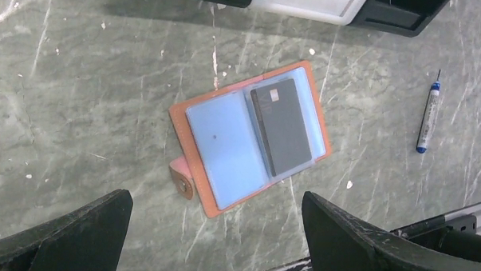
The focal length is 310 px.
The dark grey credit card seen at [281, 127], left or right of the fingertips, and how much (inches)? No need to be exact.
Roughly 2 inches right for the dark grey credit card seen at [281, 127].
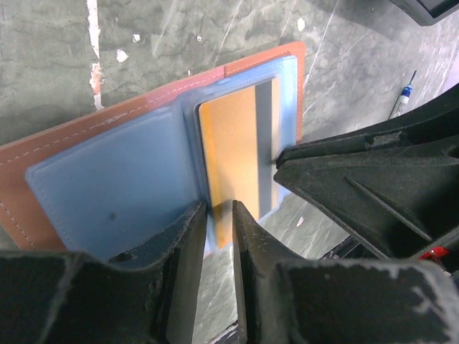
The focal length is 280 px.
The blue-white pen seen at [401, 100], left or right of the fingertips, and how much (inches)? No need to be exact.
Roughly 8 inches right for the blue-white pen seen at [401, 100].
